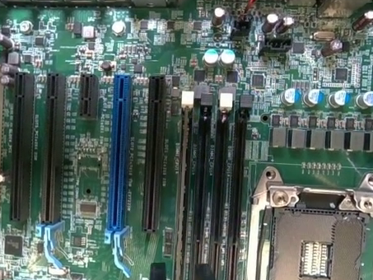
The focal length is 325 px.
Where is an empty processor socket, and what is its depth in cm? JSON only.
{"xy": [316, 250], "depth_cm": 18.5}
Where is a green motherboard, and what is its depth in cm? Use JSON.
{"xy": [90, 173], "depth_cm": 19.9}
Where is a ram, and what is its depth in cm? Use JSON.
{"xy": [181, 215], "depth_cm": 19.1}
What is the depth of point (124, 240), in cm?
19.7
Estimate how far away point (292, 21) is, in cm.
17.3
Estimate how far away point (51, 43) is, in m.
0.200
